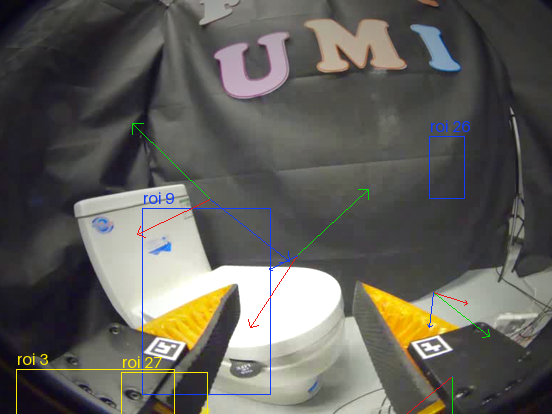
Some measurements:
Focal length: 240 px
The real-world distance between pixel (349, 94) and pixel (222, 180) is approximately 612 mm.
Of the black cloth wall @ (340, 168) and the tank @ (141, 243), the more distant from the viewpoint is the black cloth wall.
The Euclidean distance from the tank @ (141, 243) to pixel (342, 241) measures 672 mm.
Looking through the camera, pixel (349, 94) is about 747 mm away.
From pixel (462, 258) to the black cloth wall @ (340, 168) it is 749 mm.
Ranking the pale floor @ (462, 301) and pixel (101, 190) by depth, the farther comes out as the pale floor @ (462, 301).
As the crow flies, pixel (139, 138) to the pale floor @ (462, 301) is 1655 mm.
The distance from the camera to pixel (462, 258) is 794 mm.
